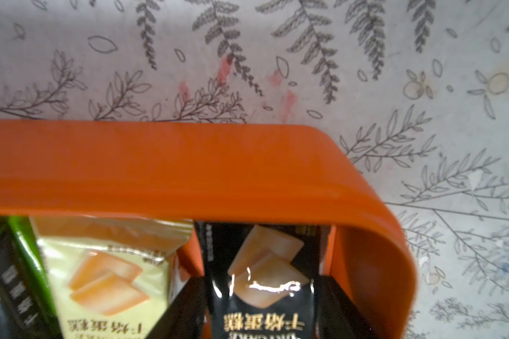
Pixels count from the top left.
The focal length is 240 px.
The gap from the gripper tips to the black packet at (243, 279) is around 1.5 centimetres.
